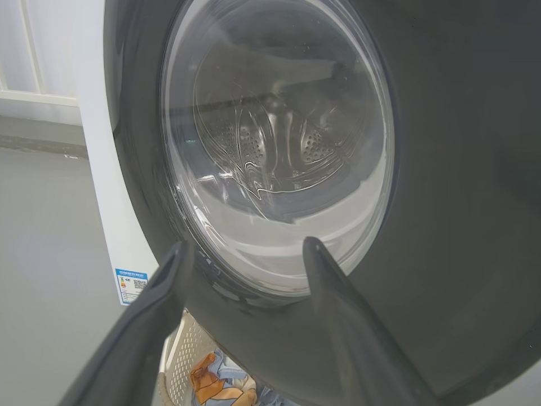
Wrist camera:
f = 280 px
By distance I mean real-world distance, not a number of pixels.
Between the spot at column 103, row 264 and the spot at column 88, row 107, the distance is 47.5 cm.
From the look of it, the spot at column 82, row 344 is 53.8 cm from the camera.
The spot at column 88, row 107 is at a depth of 38.9 cm.
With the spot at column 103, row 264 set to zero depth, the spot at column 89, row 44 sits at -37.4 cm.
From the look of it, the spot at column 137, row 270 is 55.0 cm from the camera.
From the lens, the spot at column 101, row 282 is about 66.8 cm away.
